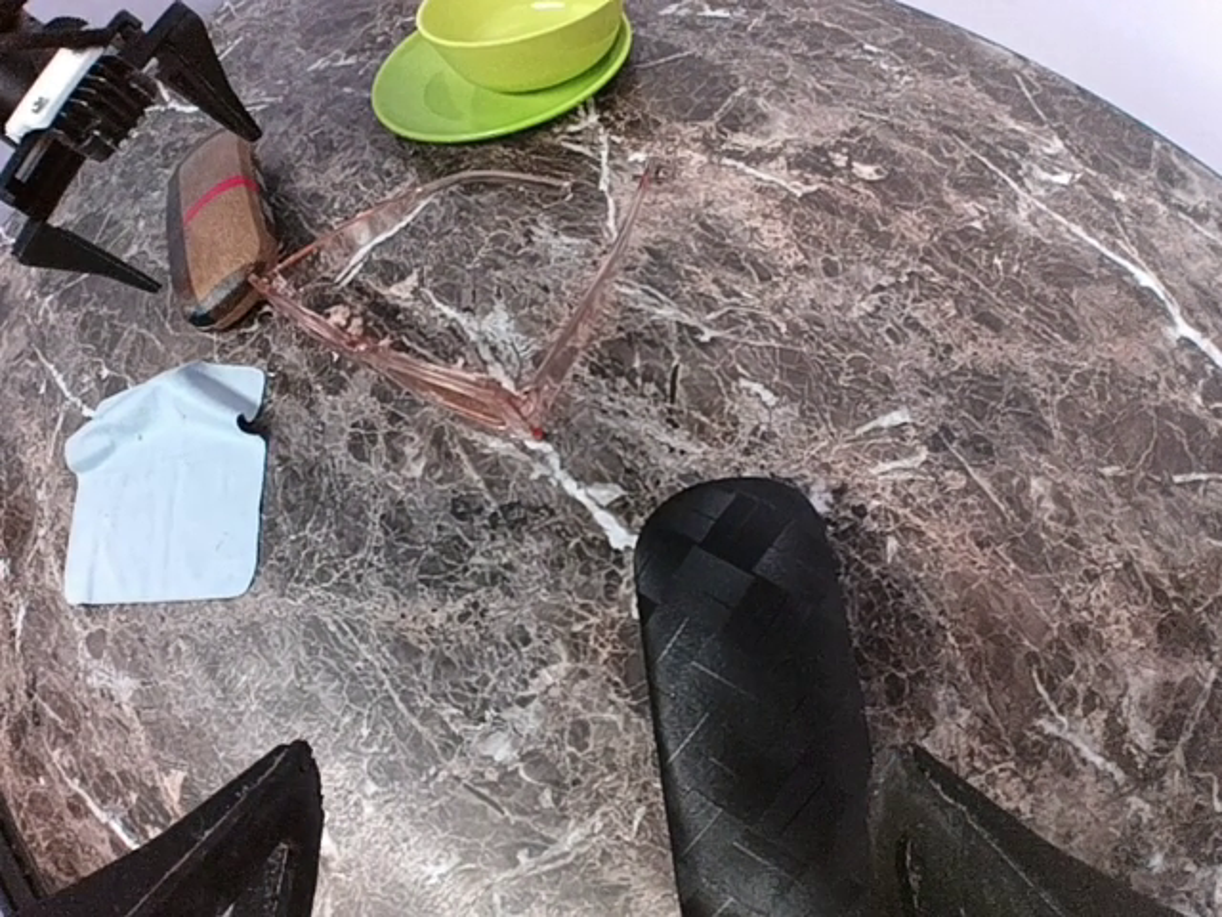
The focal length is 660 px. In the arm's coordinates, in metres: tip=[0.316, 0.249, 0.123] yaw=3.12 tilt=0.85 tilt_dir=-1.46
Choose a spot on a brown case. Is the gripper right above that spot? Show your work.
Brown case: at (218, 220)
Going straight down, the gripper lands at: (647, 753)
Offset right in the picture: about -0.203 m
Offset up in the picture: about 0.230 m
Picture right, in the arm's axes = (cos(yaw), sin(yaw)) = (cos(3.12), sin(3.12)) = (-1.000, 0.022)
Picture up, in the arm's axes = (-sin(yaw), cos(yaw)) = (-0.022, -1.000)
Move = offset right * picture right + offset up * picture up = -0.203 * (-1.000, 0.022) + 0.230 * (-0.022, -1.000) = (0.198, -0.234) m
Goal = tip + move = (0.316, 0.249) + (0.198, -0.234) = (0.514, 0.015) m
Length of the move = sqrt(0.198^2 + (-0.234)^2) = 0.307 m
Lined up (within 0.02 m)? 0.307 >= 0.02, so no
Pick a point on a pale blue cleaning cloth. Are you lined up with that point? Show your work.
Pale blue cleaning cloth: at (167, 469)
Going straight down, the gripper lands at: (647, 753)
Offset right in the picture: about -0.226 m
Offset up in the picture: about 0.112 m
Picture right, in the arm's axes = (cos(yaw), sin(yaw)) = (cos(3.12), sin(3.12)) = (-1.000, 0.022)
Picture up, in the arm's axes = (-sin(yaw), cos(yaw)) = (-0.022, -1.000)
Move = offset right * picture right + offset up * picture up = -0.226 * (-1.000, 0.022) + 0.112 * (-0.022, -1.000) = (0.224, -0.117) m
Goal = tip + move = (0.316, 0.249) + (0.224, -0.117) = (0.540, 0.132) m
Length of the move = sqrt(0.224^2 + (-0.117)^2) = 0.253 m
Lined up (within 0.02 m)? 0.253 >= 0.02, so no
